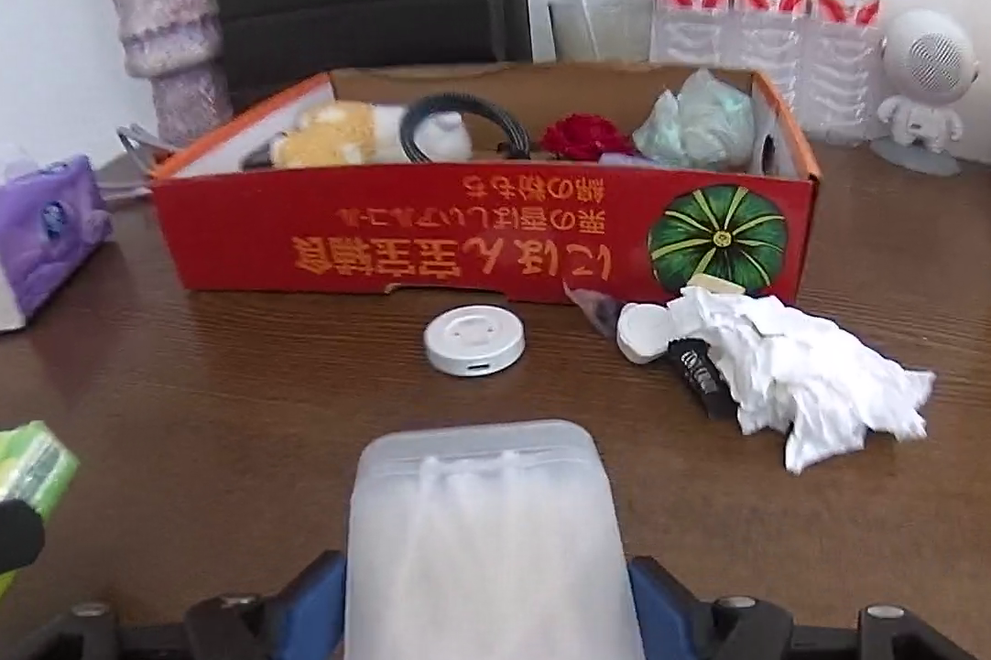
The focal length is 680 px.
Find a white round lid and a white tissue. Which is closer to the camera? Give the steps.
White round lid: at (474, 339), depth: about 27.9 cm
White tissue: at (795, 372), depth: about 21.7 cm
Compare the depths: 21.7 < 27.9
Closer to the camera: white tissue
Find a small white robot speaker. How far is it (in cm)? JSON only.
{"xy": [927, 49], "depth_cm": 39.0}
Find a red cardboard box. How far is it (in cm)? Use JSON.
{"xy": [515, 227], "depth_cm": 28.6}
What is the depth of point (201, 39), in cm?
52.9
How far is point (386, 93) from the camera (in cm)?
47.7
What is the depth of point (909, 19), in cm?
39.7
